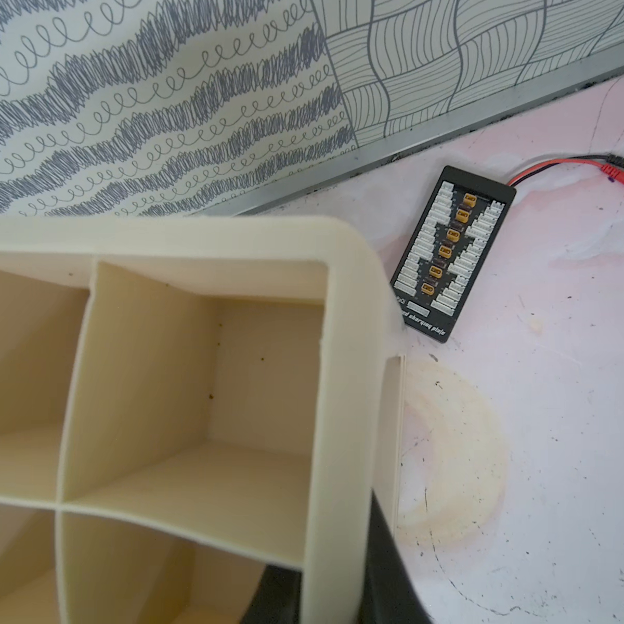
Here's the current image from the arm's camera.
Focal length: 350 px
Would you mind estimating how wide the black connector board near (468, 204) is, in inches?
2.6 in
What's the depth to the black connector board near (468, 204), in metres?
0.319 m
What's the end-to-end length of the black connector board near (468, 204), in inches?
5.6 in
